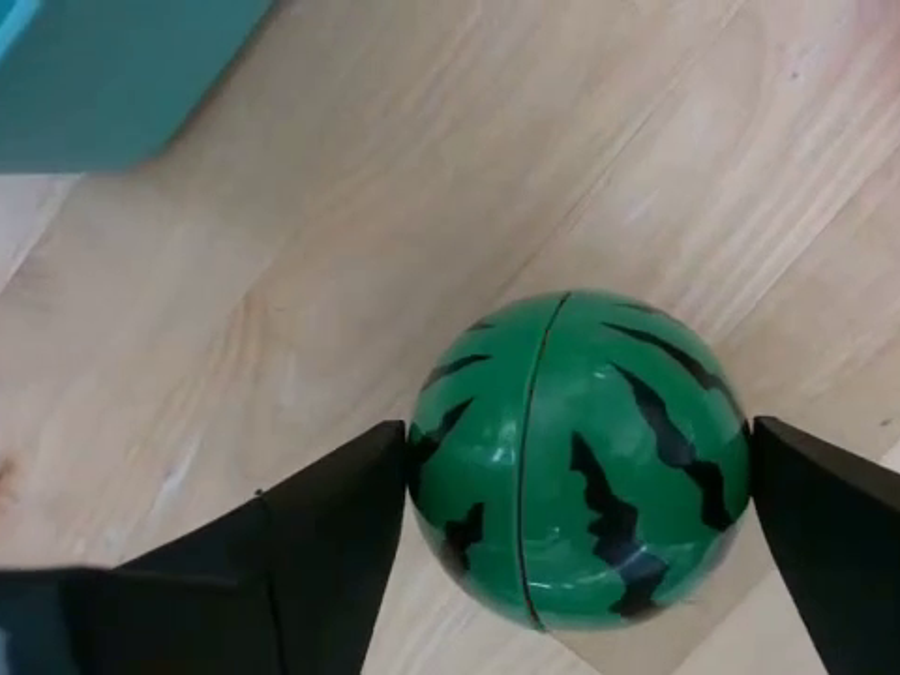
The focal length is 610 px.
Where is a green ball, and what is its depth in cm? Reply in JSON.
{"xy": [580, 441], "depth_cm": 8.9}
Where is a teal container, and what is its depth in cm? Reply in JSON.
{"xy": [62, 83], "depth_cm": 9.2}
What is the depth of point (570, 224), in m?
0.142
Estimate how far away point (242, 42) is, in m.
0.137
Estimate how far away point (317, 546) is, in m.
0.068
